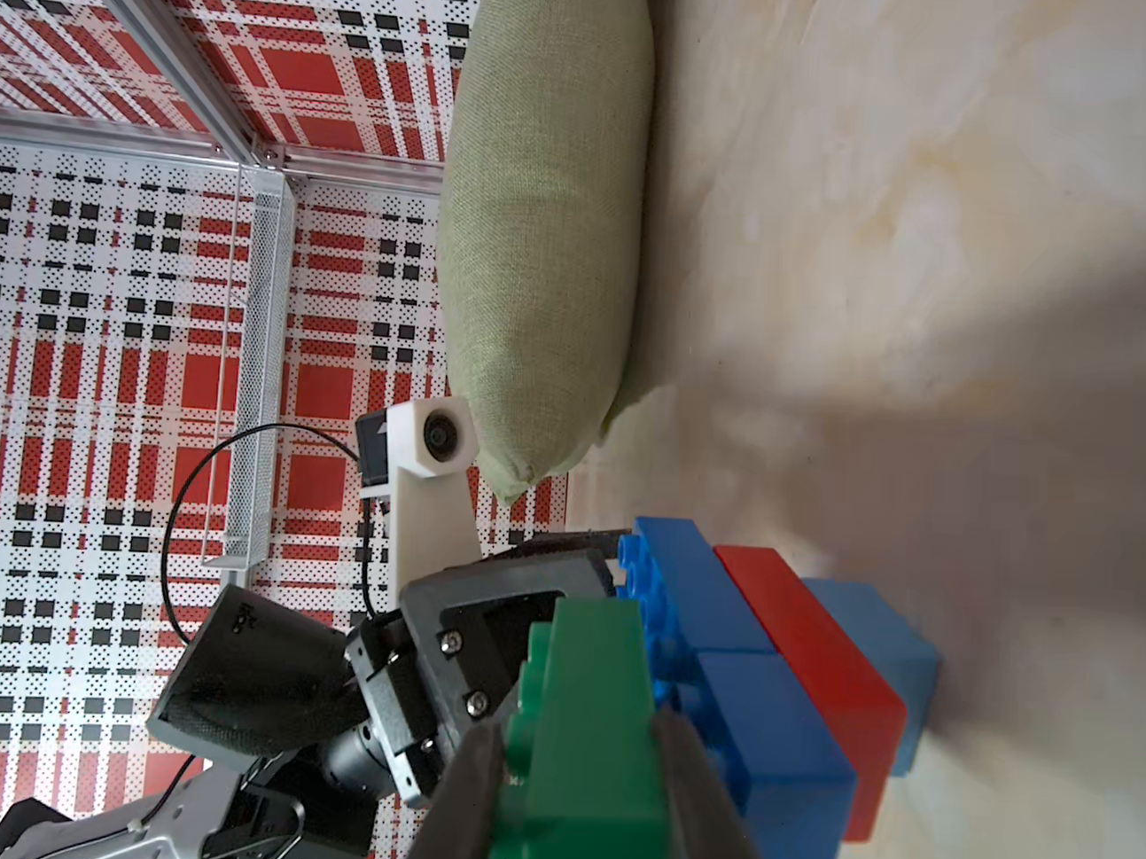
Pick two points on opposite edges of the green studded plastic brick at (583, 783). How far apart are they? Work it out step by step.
True size ~ 2.1 cm
Endpoints: (506, 786), (661, 782)
Size in pixels = sqrt((661 - 506)**2 + (786 - 782)**2) = 155 px
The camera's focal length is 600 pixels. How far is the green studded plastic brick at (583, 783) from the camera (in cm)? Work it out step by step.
Depth = focal length * true size / size in pixels = 600 * 2.1 / 155 = 8.1 cm
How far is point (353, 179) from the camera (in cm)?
81.2
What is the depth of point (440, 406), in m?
0.265
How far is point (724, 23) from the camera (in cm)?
30.9
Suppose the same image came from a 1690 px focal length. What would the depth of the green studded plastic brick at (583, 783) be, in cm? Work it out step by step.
Depth = focal length * true size / size in pixels = 1690 * 2.1 / 155 = 22.9 cm
